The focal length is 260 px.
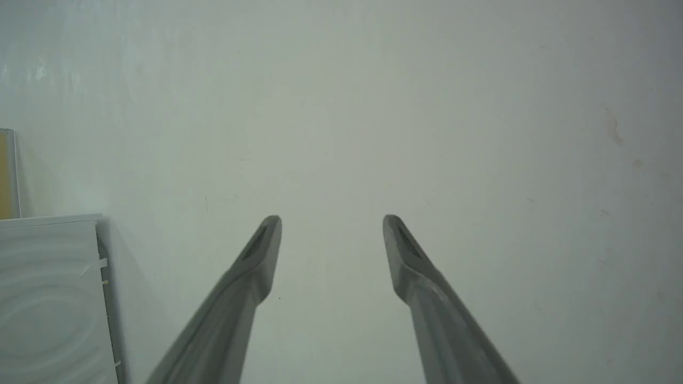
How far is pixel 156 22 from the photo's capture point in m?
0.583

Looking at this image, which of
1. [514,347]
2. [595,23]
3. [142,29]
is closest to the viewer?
[595,23]

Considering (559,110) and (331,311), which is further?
(331,311)

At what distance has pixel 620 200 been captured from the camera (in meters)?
0.438

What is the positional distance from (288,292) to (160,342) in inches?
26.40

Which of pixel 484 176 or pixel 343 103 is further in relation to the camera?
pixel 343 103

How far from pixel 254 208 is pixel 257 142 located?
0.565 ft

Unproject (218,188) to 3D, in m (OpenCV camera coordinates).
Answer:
(-0.291, 0.004, 0.635)

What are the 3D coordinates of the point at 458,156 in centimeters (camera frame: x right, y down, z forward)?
(24.3, -6.1, 53.6)

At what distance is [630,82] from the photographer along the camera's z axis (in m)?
0.417

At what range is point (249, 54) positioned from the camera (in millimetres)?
613

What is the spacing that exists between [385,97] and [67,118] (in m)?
0.842

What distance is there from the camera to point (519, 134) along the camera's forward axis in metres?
0.490

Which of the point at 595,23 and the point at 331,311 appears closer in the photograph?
the point at 595,23

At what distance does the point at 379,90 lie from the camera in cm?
58.9

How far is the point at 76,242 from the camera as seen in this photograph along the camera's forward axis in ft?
2.098

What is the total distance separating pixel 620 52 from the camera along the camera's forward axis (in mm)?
422

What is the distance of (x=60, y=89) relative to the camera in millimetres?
661

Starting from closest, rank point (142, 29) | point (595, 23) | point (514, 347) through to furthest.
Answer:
point (595, 23)
point (514, 347)
point (142, 29)

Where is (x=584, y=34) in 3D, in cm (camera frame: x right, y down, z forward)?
(43.5, -27.0, 44.1)

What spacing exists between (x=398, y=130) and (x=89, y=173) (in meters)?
0.801

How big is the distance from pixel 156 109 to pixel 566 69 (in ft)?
2.835

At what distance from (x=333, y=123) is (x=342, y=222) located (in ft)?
0.811
